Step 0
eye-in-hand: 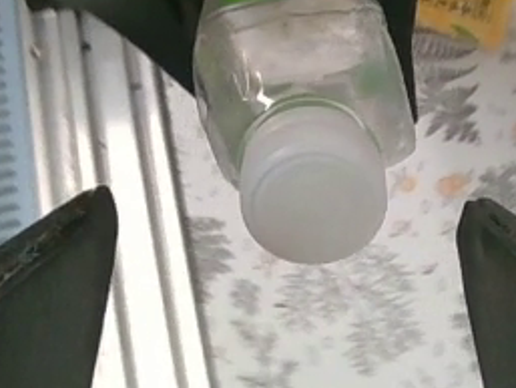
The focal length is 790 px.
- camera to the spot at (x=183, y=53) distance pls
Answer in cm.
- Approximately 24.0 cm
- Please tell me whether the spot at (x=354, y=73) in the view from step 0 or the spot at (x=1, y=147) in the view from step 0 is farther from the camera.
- The spot at (x=1, y=147) in the view from step 0
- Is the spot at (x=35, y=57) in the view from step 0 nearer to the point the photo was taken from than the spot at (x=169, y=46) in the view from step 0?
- No
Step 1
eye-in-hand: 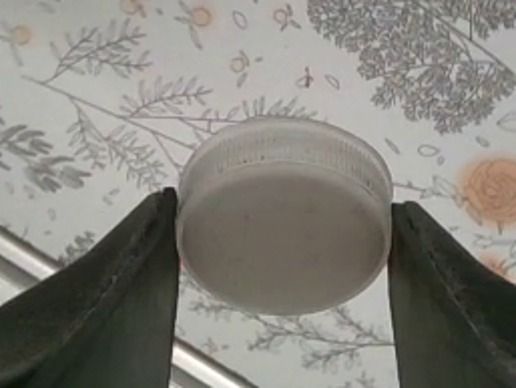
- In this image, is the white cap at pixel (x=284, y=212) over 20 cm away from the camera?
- No
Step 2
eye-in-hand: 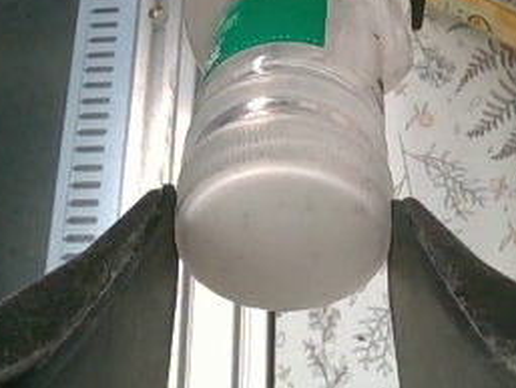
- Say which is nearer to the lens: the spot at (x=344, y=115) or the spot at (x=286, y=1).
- The spot at (x=344, y=115)
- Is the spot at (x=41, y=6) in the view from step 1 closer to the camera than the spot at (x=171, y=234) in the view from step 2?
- No
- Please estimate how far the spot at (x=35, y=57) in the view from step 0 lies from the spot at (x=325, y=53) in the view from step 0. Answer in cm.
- Approximately 39.5 cm
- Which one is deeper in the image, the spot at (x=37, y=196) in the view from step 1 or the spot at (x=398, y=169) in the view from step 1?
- The spot at (x=37, y=196) in the view from step 1
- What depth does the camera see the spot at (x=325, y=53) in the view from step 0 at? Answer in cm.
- Approximately 19.5 cm
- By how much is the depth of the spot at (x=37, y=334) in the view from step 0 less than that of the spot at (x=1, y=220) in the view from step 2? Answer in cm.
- 37.4 cm
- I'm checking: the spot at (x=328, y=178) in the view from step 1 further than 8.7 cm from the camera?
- Yes
